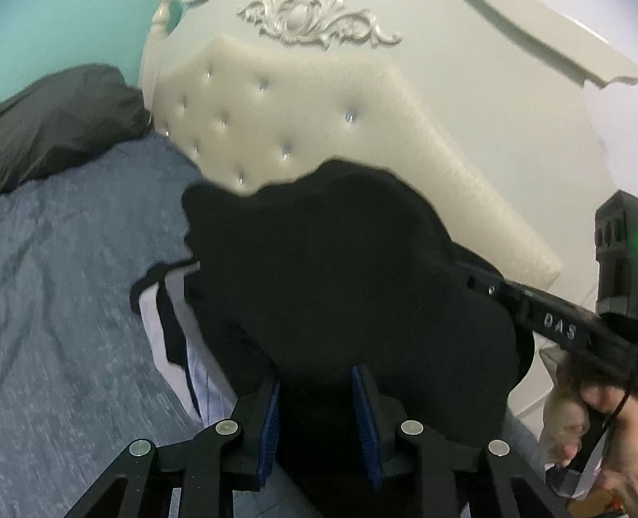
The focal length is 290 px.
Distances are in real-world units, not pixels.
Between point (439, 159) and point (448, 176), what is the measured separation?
0.024 m

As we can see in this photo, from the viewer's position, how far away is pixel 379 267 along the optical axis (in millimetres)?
161

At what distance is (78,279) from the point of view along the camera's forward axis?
339 millimetres

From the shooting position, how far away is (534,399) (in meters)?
0.328

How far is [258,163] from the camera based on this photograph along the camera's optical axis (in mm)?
530

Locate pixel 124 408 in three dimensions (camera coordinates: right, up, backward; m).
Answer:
(-0.212, -0.154, -0.235)

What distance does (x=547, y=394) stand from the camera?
31.0 cm

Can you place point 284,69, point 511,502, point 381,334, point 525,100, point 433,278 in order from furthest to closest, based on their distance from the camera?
point 284,69, point 525,100, point 433,278, point 381,334, point 511,502

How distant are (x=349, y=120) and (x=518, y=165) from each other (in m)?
0.239

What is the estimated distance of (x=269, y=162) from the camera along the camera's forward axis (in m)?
0.512

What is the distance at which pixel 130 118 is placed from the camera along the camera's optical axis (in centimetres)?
60.8

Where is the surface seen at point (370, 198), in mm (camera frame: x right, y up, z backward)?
(36, 44, -205)

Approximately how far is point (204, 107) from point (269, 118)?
0.215m

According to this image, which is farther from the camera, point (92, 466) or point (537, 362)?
point (537, 362)

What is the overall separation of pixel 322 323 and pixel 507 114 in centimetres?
33.8

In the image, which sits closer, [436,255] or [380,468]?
[380,468]

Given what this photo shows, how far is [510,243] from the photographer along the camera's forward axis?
1.010 feet

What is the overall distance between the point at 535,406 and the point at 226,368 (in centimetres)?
46.5

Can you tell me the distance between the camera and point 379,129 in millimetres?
373

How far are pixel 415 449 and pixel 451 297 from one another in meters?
0.109

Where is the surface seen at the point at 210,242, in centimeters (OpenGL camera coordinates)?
(-5.9, 1.0, -15.4)

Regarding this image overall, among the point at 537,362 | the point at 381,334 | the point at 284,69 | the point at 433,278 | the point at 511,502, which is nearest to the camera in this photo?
the point at 511,502

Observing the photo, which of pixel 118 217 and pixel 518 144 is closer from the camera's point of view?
pixel 518 144
